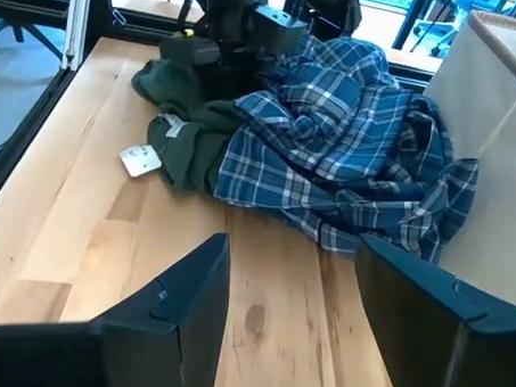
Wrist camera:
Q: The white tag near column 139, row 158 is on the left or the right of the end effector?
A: Left
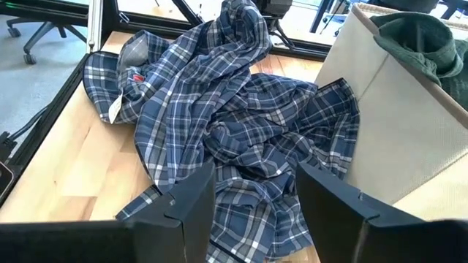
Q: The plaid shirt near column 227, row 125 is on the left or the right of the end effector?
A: Left
